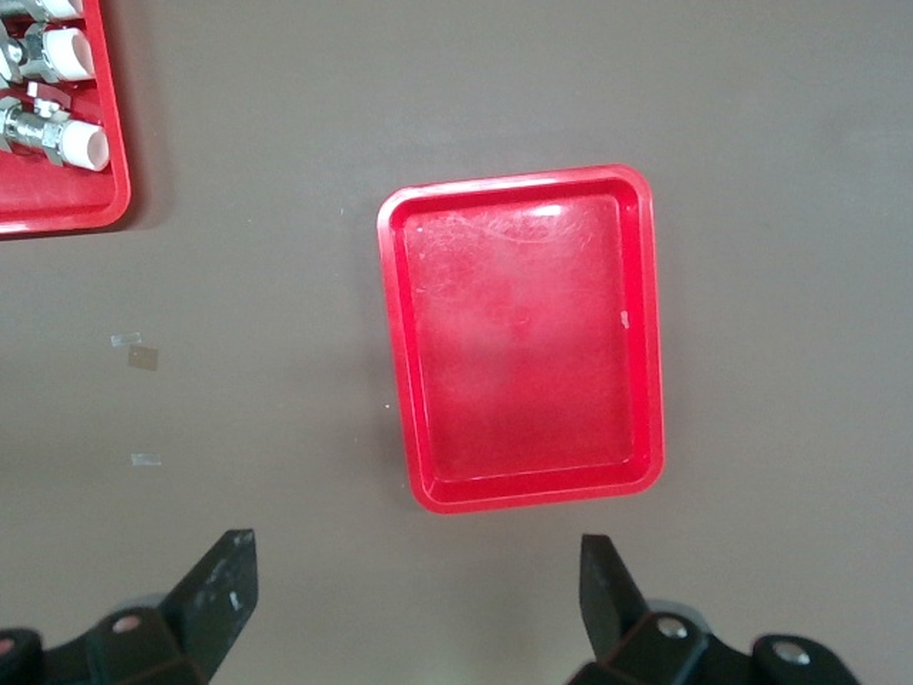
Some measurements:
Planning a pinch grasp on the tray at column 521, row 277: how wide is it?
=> Width-wise, the tray at column 521, row 277 comes in at 25.9cm.
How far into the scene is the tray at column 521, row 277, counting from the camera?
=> The z-distance from the camera to the tray at column 521, row 277 is 56.0cm.
